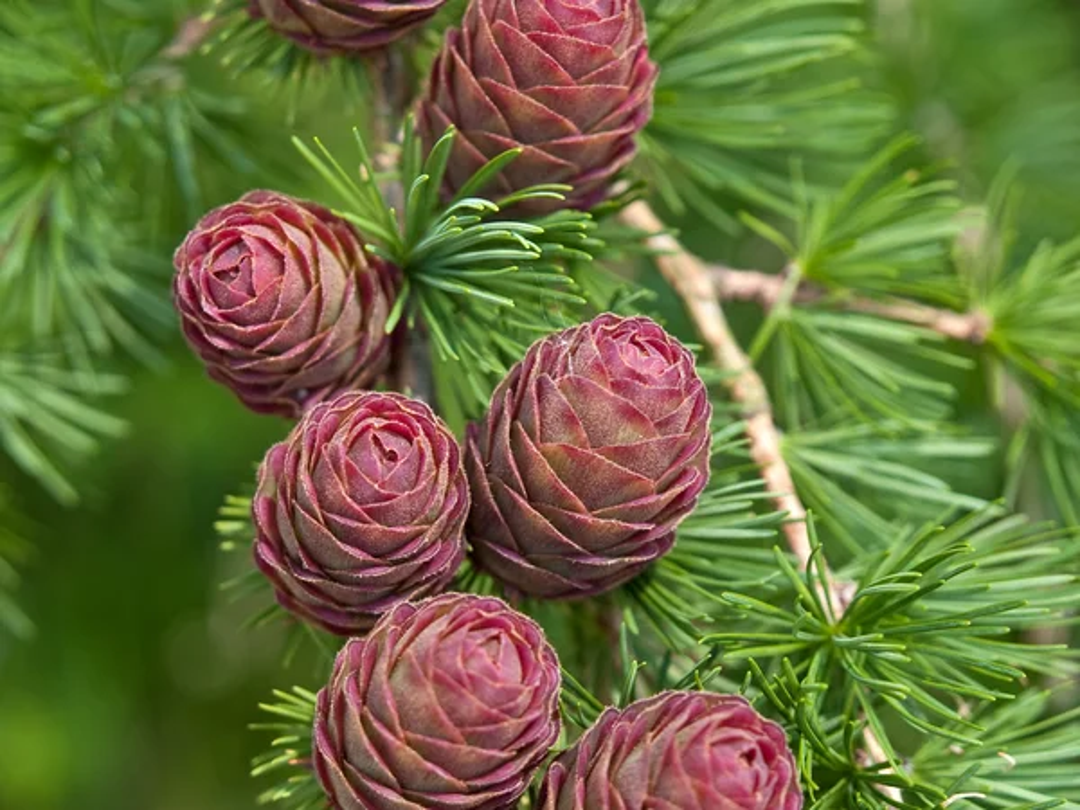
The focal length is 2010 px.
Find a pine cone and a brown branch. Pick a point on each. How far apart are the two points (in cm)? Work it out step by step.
Pine cone: pixel (589, 459), depth ≈ 17.1 cm
Brown branch: pixel (747, 396), depth ≈ 21.4 cm
Gap across the image ≈ 1.9 cm
Depth gap = 21.4 − 17.1 = 4.3 cm
Distance = √(gap across the image² + depth gap²) = √(1.9² + 4.3²) = 4.7 cm
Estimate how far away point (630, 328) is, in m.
0.17
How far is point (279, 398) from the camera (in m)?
0.19
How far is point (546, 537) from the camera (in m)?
0.17
